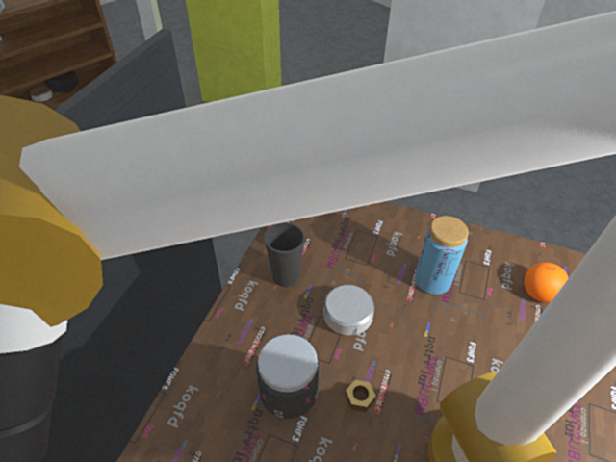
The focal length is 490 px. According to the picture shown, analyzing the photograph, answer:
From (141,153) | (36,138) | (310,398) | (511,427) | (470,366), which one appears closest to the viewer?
(141,153)

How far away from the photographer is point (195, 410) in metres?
0.727

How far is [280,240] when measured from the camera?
2.843 ft

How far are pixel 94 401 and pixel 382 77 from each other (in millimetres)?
1049

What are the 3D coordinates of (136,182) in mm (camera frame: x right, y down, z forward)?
(-86, -24, 243)

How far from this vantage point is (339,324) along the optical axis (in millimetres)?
796

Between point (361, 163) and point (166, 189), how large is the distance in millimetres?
98

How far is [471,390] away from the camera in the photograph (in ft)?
1.962

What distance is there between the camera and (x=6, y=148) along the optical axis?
0.257 meters

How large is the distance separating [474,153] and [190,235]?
154mm

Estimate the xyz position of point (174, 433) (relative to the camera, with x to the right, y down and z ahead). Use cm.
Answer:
(-19.3, 29.3, 70.4)

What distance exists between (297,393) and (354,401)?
0.105 meters

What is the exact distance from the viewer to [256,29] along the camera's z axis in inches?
89.88

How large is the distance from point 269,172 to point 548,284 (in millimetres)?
733

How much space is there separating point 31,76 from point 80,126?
156.4cm

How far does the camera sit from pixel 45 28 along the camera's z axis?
2.057 meters

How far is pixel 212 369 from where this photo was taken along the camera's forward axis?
2.536ft

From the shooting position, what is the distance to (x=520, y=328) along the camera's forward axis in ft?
2.724

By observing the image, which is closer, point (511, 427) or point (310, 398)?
point (511, 427)

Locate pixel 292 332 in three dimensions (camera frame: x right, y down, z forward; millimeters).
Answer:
(-27, 171, 820)

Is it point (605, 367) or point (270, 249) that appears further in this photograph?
point (270, 249)

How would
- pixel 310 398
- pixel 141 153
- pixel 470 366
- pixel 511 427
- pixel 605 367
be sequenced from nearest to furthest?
pixel 141 153
pixel 605 367
pixel 511 427
pixel 310 398
pixel 470 366

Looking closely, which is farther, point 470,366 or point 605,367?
point 470,366
